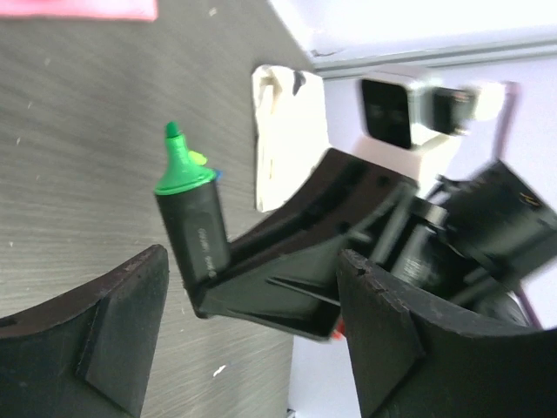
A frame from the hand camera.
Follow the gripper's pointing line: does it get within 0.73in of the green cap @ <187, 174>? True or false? False
